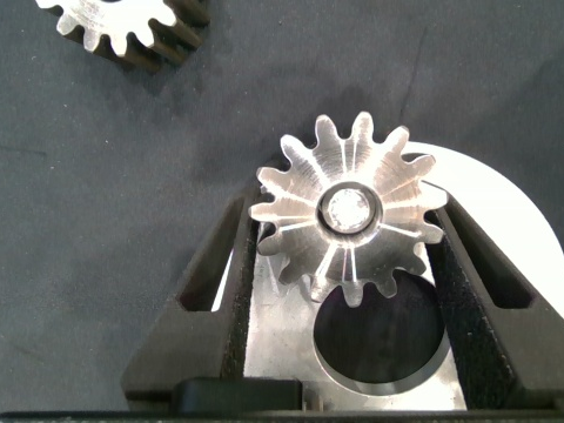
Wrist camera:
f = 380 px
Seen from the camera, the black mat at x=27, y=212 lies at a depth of 0.14 metres.
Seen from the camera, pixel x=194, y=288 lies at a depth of 0.08 metres.
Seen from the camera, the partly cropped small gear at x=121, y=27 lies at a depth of 0.11 metres.
